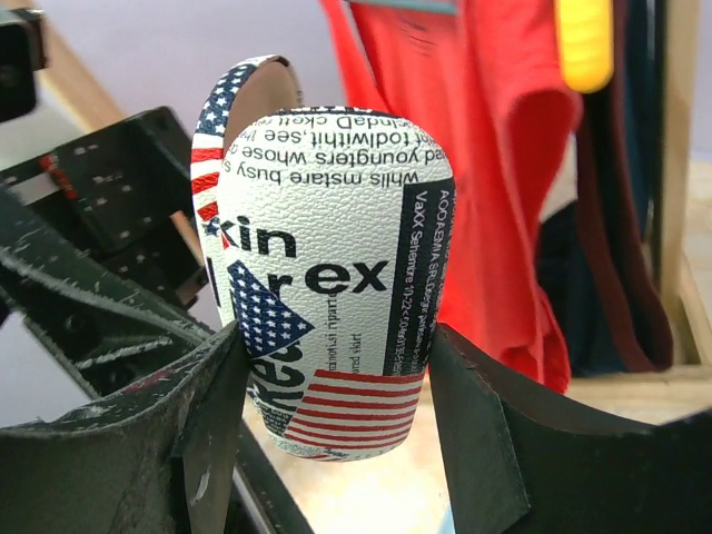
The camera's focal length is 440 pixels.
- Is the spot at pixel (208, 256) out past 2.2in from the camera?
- yes
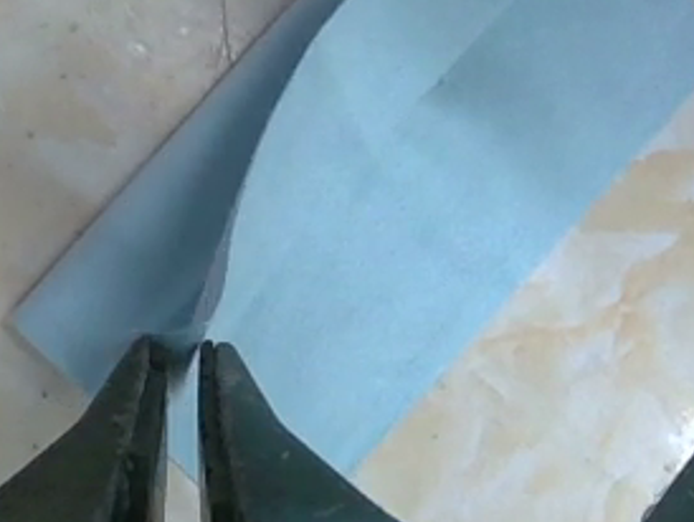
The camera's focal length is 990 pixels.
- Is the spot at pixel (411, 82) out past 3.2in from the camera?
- yes
